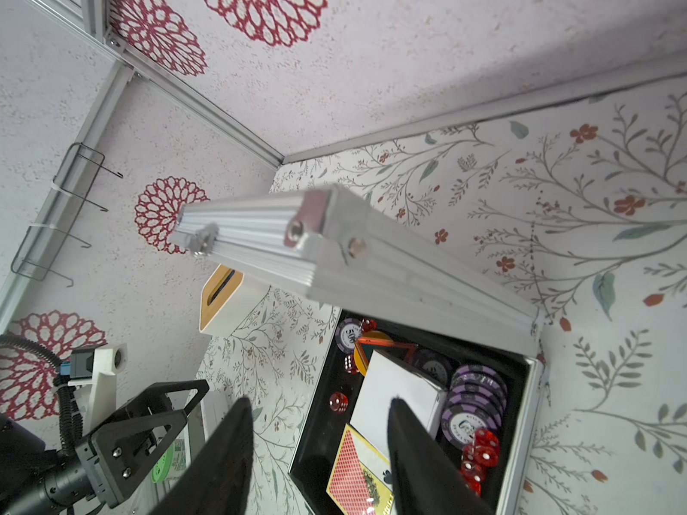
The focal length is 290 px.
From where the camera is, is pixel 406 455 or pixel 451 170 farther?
pixel 451 170

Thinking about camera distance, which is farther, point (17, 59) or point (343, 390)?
point (17, 59)

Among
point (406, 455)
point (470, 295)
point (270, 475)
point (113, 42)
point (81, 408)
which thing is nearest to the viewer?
point (406, 455)

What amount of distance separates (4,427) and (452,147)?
1.844 feet

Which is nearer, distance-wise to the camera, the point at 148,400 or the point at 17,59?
the point at 148,400

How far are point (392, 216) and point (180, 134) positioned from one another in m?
0.557

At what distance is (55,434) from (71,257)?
0.353 meters

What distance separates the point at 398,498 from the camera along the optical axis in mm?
87

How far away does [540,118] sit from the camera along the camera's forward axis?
308mm

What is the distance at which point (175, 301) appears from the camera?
685mm

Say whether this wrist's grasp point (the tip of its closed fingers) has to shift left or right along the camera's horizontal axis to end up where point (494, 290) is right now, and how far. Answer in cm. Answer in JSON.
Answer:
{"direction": "right", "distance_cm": 8.5}

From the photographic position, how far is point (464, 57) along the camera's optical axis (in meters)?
0.346

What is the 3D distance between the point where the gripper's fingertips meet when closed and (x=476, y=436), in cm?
19.2

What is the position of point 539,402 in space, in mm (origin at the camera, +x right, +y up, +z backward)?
(146, -101, -231)

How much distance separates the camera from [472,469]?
0.230 m

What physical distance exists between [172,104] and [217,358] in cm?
55.0

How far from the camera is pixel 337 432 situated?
1.115 feet

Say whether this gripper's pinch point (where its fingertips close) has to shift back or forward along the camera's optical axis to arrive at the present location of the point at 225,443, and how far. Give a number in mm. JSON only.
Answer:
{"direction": "back", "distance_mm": 24}

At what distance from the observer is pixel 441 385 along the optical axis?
25.2 cm

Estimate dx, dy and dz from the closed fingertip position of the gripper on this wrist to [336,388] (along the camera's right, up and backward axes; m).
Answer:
(-0.002, -0.099, -0.258)

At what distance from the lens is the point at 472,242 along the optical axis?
0.314m

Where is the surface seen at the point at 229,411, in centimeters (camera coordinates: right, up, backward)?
(-3.4, -4.3, -8.4)

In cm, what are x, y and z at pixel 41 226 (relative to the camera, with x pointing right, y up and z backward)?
(-56.9, 5.5, -49.2)

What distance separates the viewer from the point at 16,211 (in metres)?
0.489

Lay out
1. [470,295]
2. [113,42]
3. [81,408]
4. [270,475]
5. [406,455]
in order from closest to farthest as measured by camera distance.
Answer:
[406,455] → [470,295] → [81,408] → [270,475] → [113,42]

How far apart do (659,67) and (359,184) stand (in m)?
0.324

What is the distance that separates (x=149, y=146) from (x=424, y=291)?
723mm
